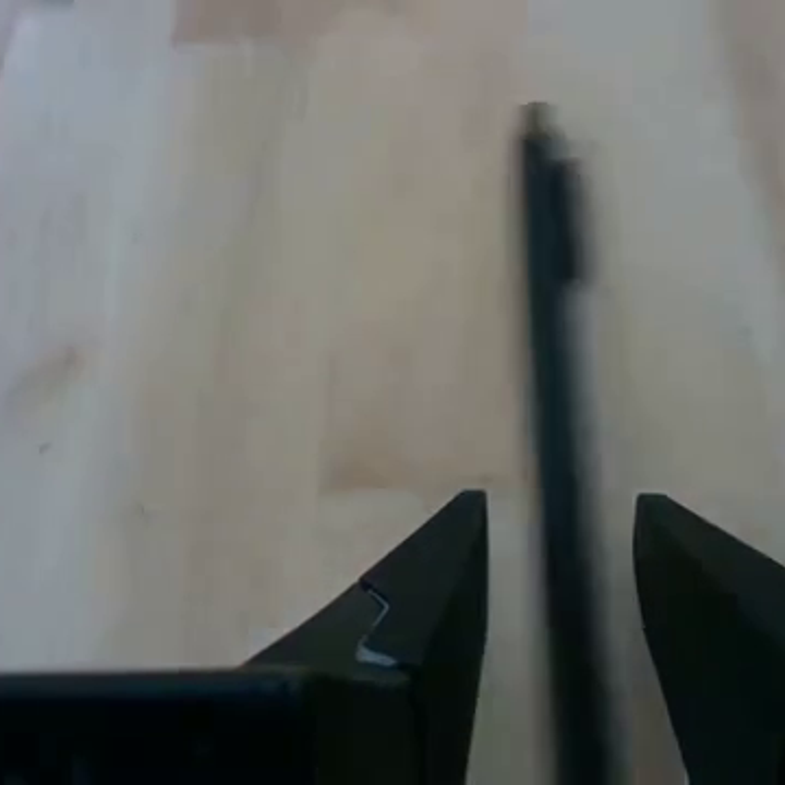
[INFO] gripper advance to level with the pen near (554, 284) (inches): 2.3
